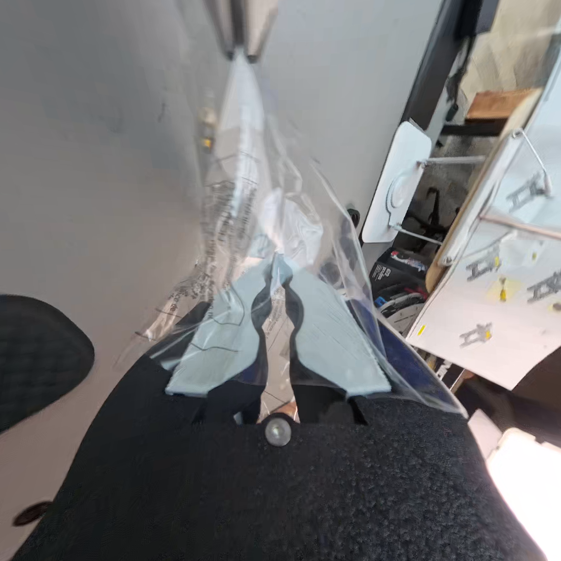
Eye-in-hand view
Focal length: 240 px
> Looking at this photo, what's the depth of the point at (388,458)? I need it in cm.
~4.7 centimeters
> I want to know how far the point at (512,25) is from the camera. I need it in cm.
~184.7 centimeters
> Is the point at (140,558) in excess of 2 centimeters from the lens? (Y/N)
Y
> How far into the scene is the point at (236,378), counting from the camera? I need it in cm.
~6.7 centimeters
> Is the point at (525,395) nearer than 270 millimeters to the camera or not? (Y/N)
N
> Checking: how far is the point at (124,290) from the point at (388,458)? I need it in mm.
~278 millimeters
